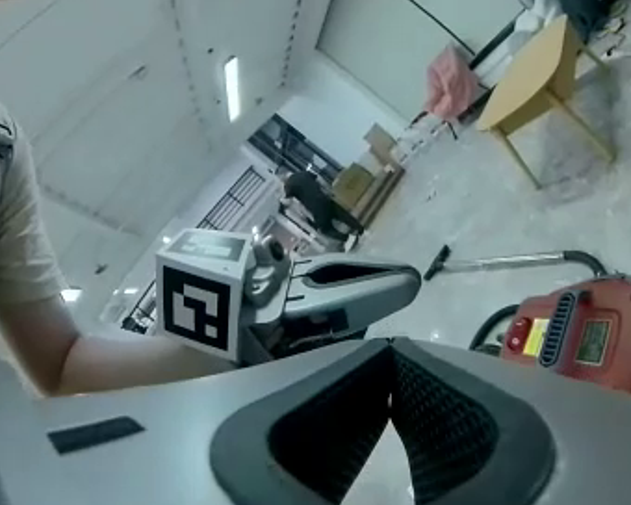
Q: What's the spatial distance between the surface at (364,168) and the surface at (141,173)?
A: about 4.10 m
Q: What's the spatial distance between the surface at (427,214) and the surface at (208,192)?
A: about 4.49 m
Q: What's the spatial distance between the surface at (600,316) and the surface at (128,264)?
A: about 4.90 m
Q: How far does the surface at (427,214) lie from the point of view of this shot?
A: about 2.39 m
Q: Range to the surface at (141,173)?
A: about 3.41 m
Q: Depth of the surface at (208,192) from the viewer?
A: about 5.50 m
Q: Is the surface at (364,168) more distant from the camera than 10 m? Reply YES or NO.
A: NO
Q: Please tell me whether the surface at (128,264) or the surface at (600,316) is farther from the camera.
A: the surface at (128,264)
